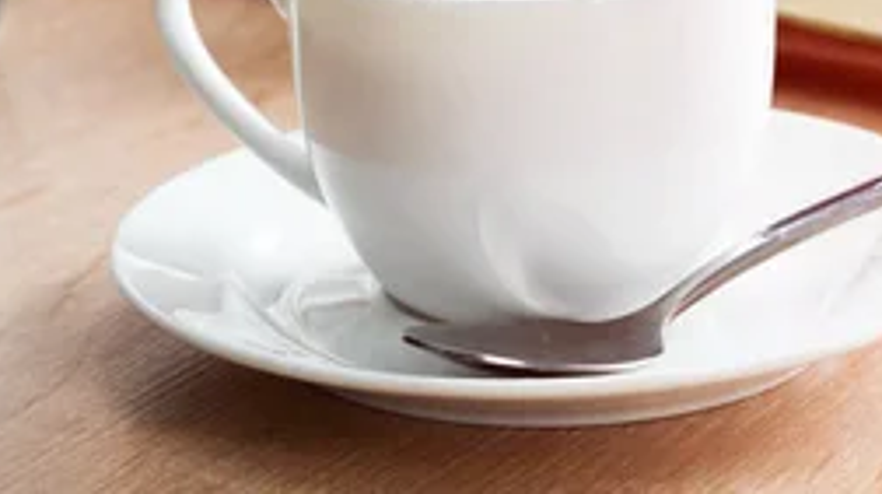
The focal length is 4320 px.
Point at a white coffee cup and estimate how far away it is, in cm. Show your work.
Position in the image: (509, 89)
Opposite edges: (173, 47), (761, 124)
Span in the image = √((761 - 173)² + (124 - 47)²) = 593 px
Actual span ≈ 9.3 cm
Depth = focal length × actual span / span in the image = 4320 × 9.3 / 593 = 67.8 cm
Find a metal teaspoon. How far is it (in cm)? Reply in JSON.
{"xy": [726, 268], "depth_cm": 68.4}
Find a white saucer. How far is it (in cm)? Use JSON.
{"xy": [719, 355], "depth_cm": 67.5}
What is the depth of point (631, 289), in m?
0.687
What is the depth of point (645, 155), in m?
0.675
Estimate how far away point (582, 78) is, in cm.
66.8
